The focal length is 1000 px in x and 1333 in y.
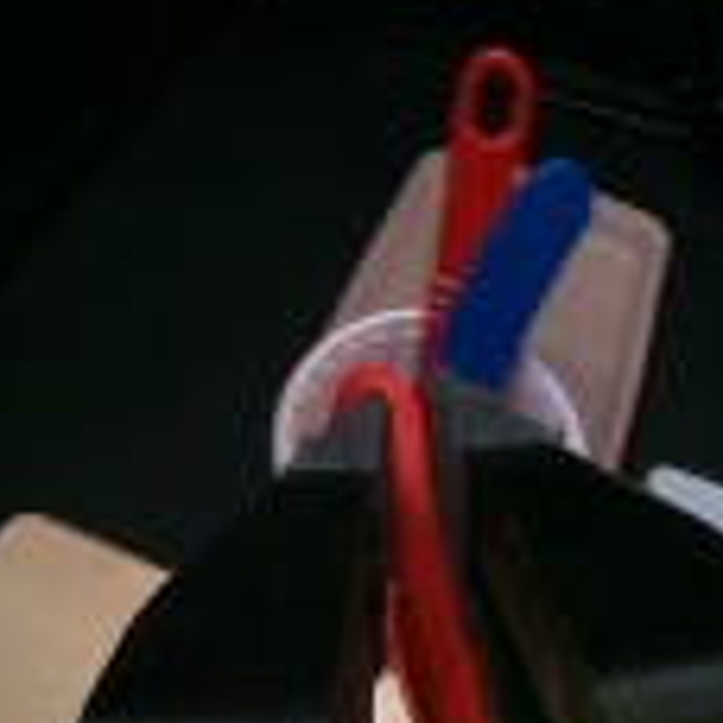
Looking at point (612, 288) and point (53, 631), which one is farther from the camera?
point (612, 288)

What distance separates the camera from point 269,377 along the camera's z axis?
0.567m

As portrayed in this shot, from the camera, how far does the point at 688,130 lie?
0.706 m

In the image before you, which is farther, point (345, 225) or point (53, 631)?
point (345, 225)

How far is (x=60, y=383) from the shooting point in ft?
1.866

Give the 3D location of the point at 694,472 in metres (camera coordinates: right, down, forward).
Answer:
(0.171, 0.042, 0.509)

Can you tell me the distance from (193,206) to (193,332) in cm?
9.5

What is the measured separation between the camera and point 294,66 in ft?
2.483

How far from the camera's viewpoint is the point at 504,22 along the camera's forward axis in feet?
2.704

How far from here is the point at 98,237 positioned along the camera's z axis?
642mm

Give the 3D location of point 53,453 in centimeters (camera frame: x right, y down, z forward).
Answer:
(-16.4, 3.6, 53.9)

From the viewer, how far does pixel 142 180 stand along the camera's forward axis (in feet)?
2.225

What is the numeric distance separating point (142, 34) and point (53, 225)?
16.7 cm

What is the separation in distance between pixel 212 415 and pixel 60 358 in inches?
3.89

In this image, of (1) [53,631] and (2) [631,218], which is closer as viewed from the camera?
(1) [53,631]

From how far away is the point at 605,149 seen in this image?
0.683 m

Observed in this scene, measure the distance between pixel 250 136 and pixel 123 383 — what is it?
196mm

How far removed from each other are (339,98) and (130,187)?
0.163 metres

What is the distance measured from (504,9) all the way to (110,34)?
1.083ft

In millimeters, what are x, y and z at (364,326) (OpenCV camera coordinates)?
(1, -11, 400)

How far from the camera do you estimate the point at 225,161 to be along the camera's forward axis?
688mm
